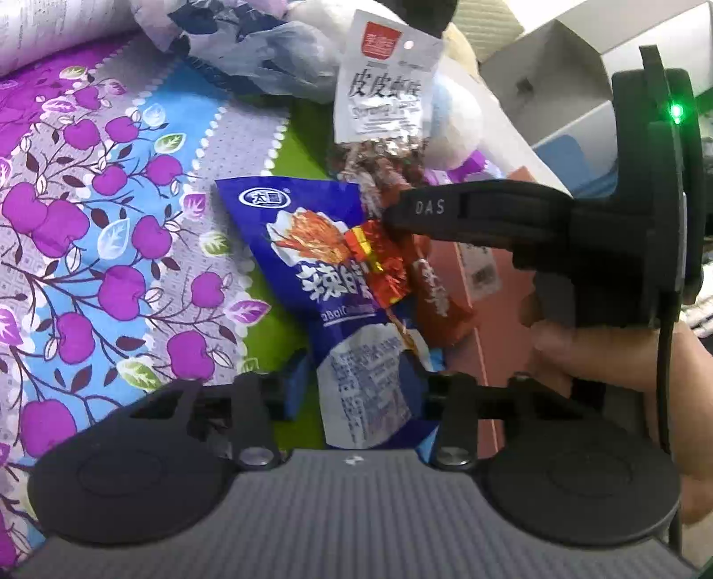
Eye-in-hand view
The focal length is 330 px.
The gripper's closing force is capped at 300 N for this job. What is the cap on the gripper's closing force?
300 N
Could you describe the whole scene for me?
A black gripper is held over a colourful cloth printed with purple fruit and leaves, and a blue and white snack bag lies between its jaws. Other packets, including a shiny red and gold wrapper and a clear pack with a white label, lie close by, with crumpled plastic behind them. On the right, a hand holds a black device with a glowing green light, and an open pale box sits in the background.
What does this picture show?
It shows a black gripper reaching toward a blue snack bag among other packets on a colourful patterned cloth, with a hand holding a black device on the right.
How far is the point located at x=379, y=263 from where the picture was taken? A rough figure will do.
Roughly 20 cm.
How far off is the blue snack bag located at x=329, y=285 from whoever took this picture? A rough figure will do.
16 cm or so.
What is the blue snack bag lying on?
A colourful patterned cloth
